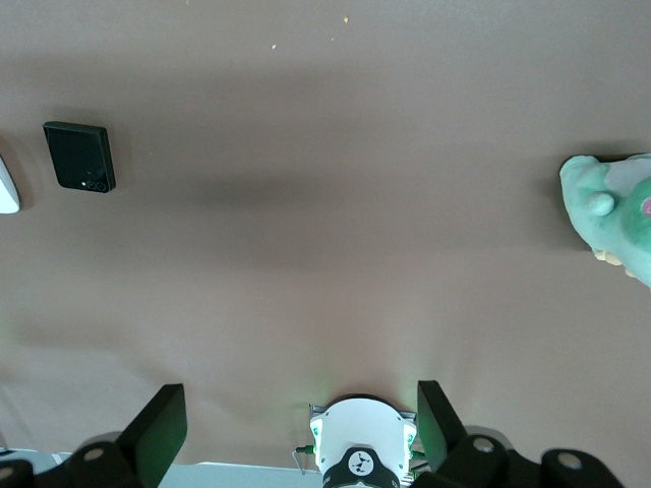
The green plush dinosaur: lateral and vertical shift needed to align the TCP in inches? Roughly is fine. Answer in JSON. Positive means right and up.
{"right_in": 11, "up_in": 3}
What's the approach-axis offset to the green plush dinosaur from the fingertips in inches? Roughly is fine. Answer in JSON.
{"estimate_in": 8}
